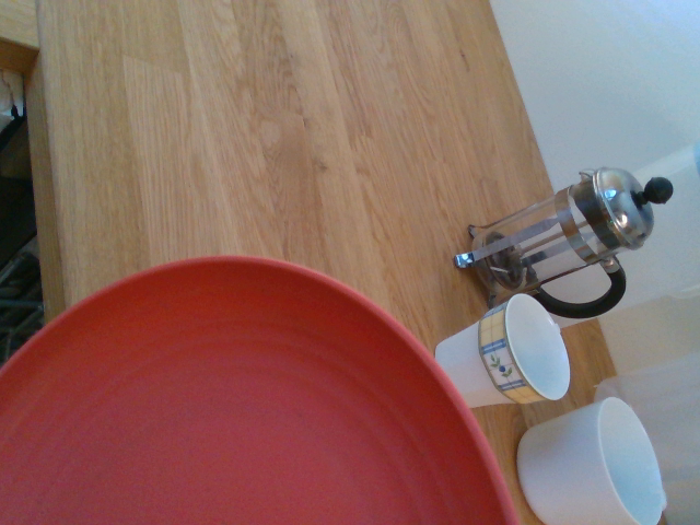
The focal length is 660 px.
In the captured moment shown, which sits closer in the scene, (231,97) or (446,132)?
(231,97)

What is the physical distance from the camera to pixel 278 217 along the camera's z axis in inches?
17.83

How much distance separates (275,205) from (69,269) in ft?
0.50

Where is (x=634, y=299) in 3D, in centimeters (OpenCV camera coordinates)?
(30.2, 4.6, 71.2)

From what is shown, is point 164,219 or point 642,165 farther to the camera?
point 642,165

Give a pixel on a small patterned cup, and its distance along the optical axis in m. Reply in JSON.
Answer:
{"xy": [509, 354], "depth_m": 0.443}

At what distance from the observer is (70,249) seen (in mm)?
346

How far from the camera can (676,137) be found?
69.0 centimetres

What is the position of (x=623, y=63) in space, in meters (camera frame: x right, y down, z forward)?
(0.297, -0.210, 0.731)

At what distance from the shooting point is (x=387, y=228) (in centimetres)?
53.0

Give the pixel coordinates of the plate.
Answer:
(242, 406)

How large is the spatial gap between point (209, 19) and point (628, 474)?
0.49 m

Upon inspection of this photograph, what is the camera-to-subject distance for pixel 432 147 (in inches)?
24.41

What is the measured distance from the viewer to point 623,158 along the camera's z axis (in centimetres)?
72.5

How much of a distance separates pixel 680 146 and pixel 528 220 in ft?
0.79

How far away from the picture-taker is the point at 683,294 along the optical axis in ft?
2.24

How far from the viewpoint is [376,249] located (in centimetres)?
51.1

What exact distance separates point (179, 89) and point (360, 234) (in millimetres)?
165
